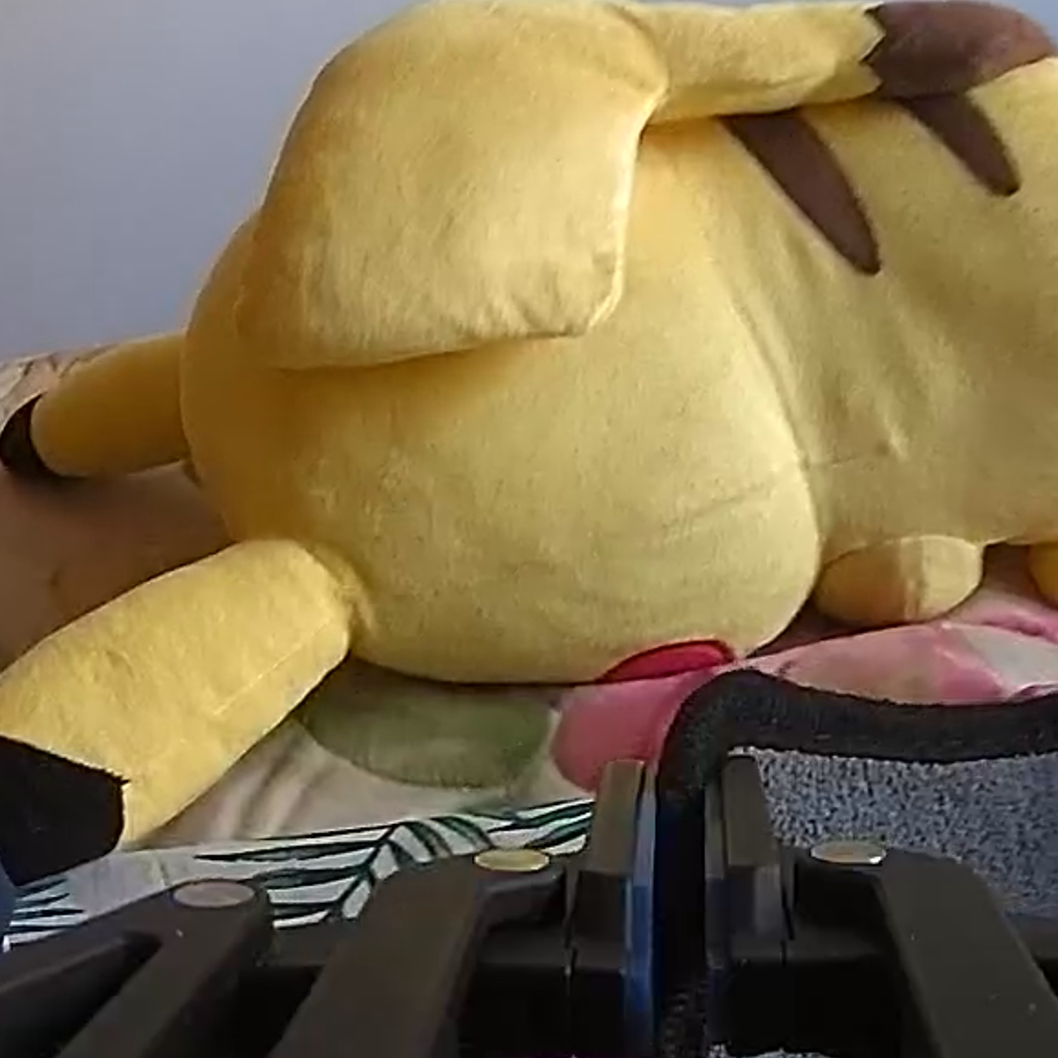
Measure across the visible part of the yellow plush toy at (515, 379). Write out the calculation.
Real span ≈ 22.3 cm
Edge pixels: (422, 5), (591, 678)
Span in pixels = √((591 − 422)² + (678 − 5)²) = 694 px
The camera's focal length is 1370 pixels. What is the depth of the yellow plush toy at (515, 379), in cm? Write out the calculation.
Distance from the camera = focal length × real span ÷ span in pixels = 1370 × 22.3 ÷ 694 = 44.0 cm
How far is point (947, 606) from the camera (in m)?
0.482
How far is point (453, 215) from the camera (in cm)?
37.7
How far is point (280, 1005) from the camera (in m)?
0.085
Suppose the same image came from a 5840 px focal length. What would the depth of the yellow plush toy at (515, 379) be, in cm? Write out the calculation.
Distance from the camera = focal length × real span ÷ span in pixels = 5840 × 22.3 ÷ 694 = 187.7 cm
